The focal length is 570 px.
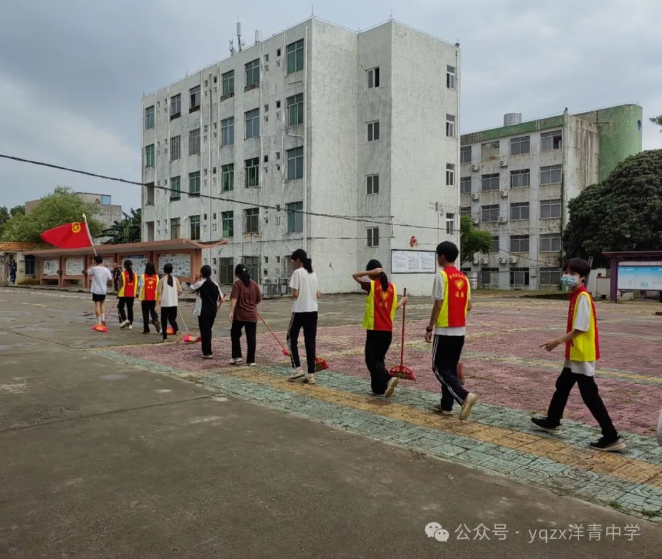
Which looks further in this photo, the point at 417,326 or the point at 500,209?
the point at 500,209

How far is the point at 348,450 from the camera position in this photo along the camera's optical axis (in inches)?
184

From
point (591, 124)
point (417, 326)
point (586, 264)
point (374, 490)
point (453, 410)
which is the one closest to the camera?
point (374, 490)

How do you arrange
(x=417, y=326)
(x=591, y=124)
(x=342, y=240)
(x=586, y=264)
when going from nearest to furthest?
(x=586, y=264), (x=417, y=326), (x=342, y=240), (x=591, y=124)

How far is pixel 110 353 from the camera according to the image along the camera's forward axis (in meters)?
9.98

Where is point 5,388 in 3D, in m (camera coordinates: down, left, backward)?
(1.31, 3.94, -6.91)

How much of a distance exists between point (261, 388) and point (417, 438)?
270 centimetres

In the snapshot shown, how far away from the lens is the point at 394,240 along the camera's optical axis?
34.2 metres

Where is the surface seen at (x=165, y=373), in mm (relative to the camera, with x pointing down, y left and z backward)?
(1337, 2348, -8094)

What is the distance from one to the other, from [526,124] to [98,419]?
47160 mm

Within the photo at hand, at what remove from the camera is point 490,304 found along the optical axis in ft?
86.6

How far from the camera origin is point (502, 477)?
412 centimetres

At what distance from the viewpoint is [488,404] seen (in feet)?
21.1

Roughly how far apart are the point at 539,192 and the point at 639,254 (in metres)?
18.7

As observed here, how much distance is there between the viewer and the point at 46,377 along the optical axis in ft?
24.9

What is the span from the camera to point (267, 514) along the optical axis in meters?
3.43

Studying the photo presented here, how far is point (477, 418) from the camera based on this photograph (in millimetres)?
5801

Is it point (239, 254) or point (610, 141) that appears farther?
point (610, 141)

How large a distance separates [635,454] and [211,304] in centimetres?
702

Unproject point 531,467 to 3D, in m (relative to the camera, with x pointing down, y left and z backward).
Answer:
(1.43, -1.52, -4.34)

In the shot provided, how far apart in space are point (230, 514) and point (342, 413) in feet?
8.57

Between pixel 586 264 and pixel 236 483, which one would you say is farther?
pixel 586 264

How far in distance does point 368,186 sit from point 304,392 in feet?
96.5
